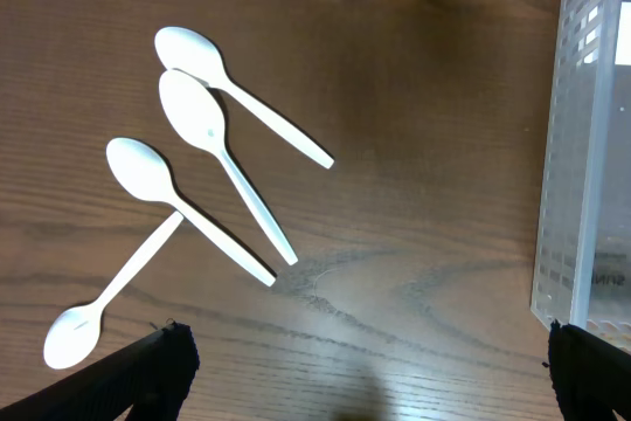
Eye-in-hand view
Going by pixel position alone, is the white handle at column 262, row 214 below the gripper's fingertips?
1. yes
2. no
2

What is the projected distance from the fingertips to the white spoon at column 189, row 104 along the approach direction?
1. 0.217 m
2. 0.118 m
1

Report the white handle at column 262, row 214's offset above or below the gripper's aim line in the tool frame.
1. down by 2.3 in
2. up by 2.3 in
1

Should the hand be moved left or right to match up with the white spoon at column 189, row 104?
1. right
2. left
2

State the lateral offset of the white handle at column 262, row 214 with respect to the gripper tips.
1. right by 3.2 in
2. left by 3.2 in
2

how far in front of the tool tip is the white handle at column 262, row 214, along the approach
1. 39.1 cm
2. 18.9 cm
2

